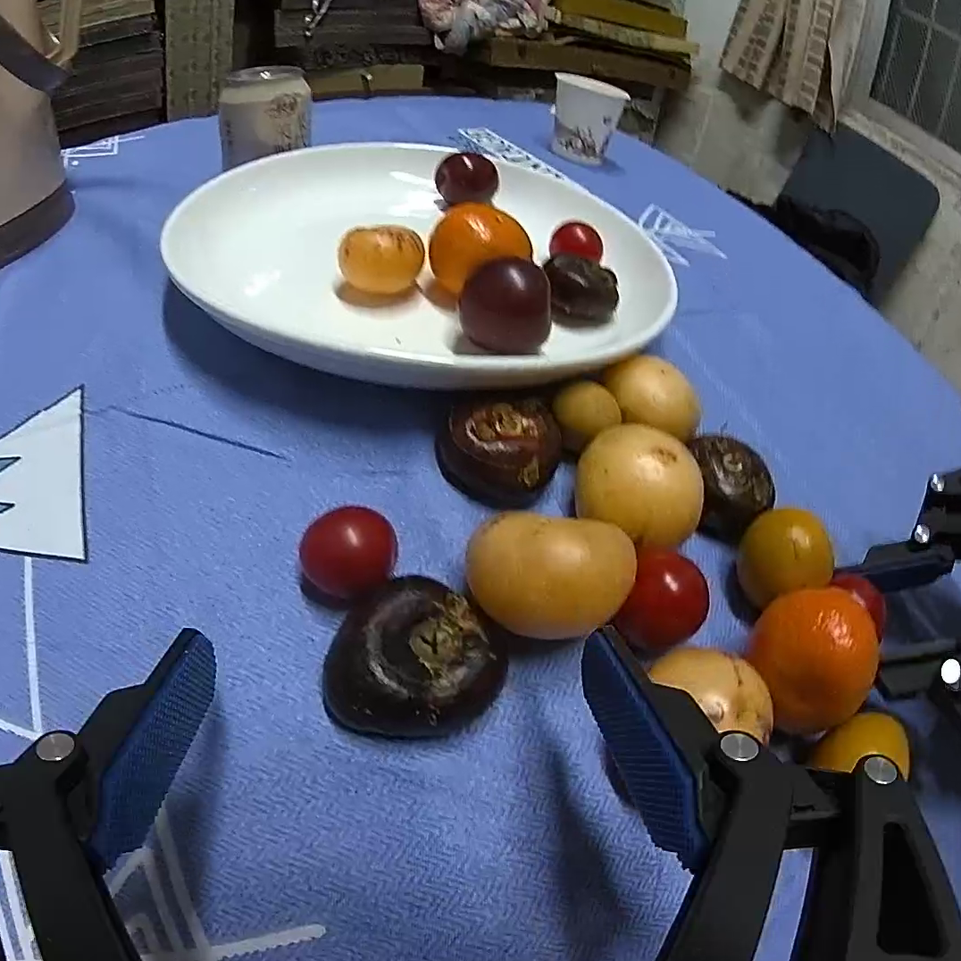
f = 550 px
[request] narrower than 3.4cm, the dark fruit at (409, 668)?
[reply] no
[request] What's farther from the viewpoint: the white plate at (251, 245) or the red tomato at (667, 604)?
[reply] the white plate
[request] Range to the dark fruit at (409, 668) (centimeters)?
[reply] ~12.6cm
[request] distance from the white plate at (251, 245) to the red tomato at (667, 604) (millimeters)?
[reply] ~258mm
